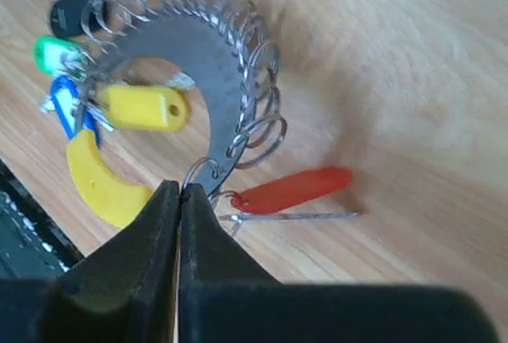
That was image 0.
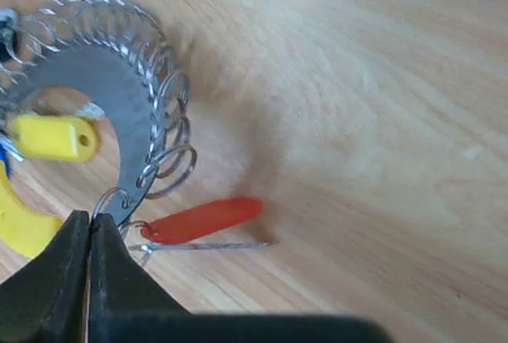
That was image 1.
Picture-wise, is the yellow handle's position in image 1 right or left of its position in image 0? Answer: Left
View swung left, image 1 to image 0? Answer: Yes
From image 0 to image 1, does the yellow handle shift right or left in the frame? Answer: Left
